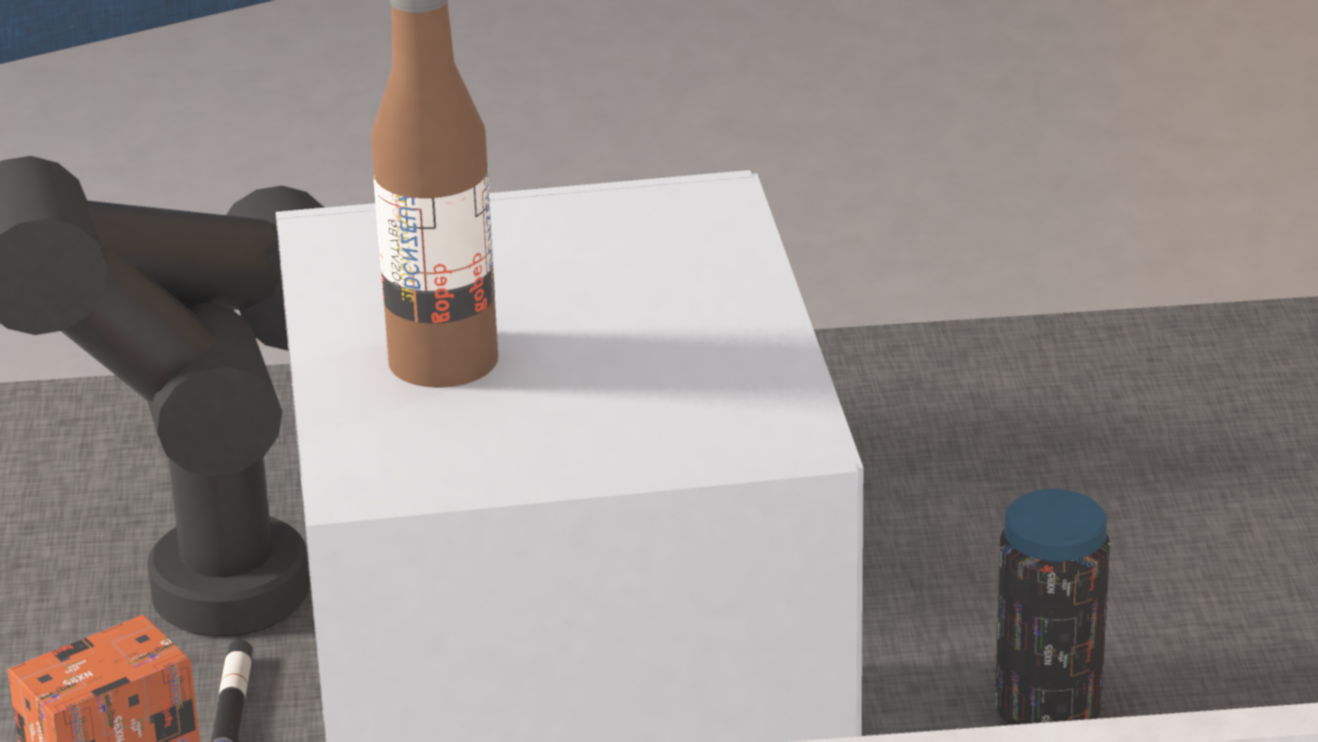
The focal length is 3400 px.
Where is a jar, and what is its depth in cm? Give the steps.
Position in the image: (1052, 608)
Endpoints: (998, 605), (1106, 609)
Apparent span = √((1106 - 998)² + (609 - 605)²) = 108 px
Real span ≈ 6.7 cm
Depth = focal length × real span / apparent span = 3400 × 6.7 / 108 = 210.9 cm
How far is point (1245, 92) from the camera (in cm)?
488.6
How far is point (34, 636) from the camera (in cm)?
227.0
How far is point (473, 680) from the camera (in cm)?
177.5
